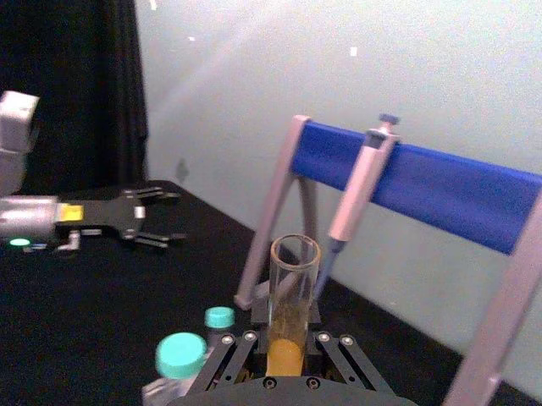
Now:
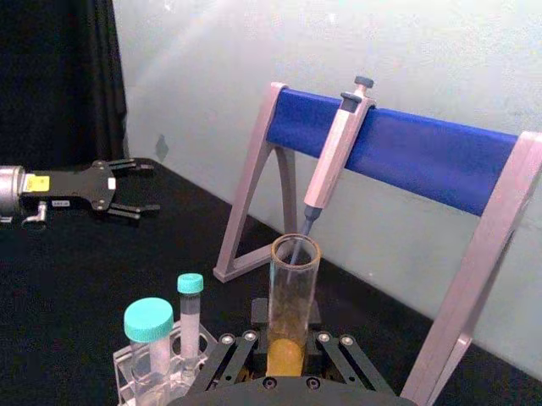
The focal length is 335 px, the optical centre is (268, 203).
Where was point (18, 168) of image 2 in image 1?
[53, 198]
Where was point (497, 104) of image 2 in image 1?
[523, 138]
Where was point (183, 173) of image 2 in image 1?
[203, 197]
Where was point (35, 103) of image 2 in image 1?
[63, 129]
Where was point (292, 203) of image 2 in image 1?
[316, 234]
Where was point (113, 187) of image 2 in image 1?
[140, 216]
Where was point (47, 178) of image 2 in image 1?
[79, 207]
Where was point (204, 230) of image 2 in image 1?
[225, 256]
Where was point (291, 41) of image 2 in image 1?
[313, 72]
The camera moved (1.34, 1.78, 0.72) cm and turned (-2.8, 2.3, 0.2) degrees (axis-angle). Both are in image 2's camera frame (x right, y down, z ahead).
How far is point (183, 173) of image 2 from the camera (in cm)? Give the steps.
Match in image 1: (203, 197)
Lens distortion: small
Corrected for the turn = (203, 197) rotated by (2.8, -2.3, -0.2) degrees = (189, 181)
Parallax in y = 181 - 173 = 8 px, too small to triangulate
Estimated depth ≈ 83.0 cm
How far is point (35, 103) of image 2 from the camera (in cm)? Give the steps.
Match in image 1: (63, 129)
Lens distortion: small
Corrected for the turn = (63, 129) rotated by (2.8, -2.3, -0.2) degrees = (41, 110)
Parallax in y = 110 - 103 = 7 px, too small to triangulate
Estimated depth ≈ 84.8 cm
